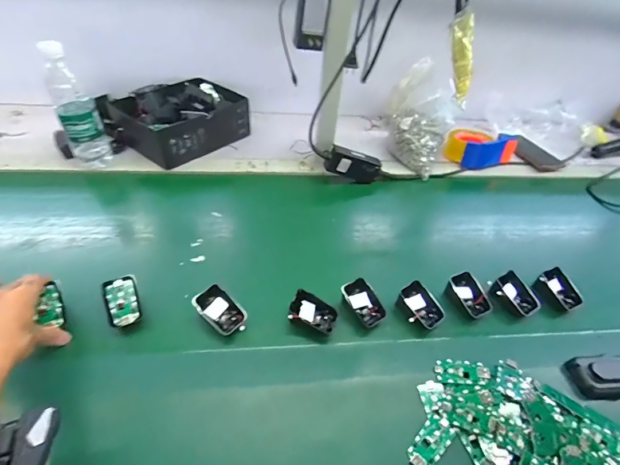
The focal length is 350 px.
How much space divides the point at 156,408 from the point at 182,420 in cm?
3.7

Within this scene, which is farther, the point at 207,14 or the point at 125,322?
the point at 207,14

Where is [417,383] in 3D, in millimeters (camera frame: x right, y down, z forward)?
(142, 200, 467)

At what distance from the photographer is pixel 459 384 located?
17.66 inches

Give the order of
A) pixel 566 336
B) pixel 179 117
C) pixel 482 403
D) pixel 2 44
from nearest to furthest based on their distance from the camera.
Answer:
pixel 482 403 < pixel 566 336 < pixel 179 117 < pixel 2 44

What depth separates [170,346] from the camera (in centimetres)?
49.5

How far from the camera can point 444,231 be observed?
0.894m

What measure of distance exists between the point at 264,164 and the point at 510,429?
623mm

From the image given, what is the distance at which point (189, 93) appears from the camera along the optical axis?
82.2 centimetres

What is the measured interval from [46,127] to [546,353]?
1.103m

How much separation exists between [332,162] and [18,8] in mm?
819

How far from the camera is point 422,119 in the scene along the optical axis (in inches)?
32.03

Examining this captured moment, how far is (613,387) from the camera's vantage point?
459 millimetres

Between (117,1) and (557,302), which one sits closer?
(557,302)

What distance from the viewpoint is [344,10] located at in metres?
0.567

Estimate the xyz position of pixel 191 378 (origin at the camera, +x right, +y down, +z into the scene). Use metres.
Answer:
(-0.165, 0.202, 0.488)

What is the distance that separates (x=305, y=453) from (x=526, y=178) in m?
0.754

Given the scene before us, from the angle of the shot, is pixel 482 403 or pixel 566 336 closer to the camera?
pixel 482 403

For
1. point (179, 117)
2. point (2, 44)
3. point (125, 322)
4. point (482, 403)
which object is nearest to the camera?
point (482, 403)

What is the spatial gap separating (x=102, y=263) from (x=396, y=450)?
506 millimetres

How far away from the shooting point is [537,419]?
416 mm

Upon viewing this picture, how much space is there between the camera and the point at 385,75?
37.12 inches

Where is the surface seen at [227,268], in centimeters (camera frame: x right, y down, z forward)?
(-13.3, 5.9, 56.9)
